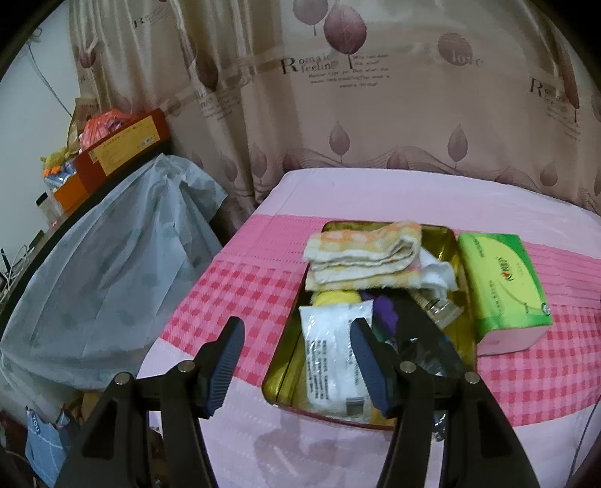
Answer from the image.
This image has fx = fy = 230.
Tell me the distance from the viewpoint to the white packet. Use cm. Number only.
16.9
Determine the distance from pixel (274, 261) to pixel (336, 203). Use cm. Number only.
17.6
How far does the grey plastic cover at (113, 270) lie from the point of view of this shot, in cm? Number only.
53.6
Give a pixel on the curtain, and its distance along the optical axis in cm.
(376, 113), 41.9 centimetres
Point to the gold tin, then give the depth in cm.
(280, 375), 19.8 centimetres
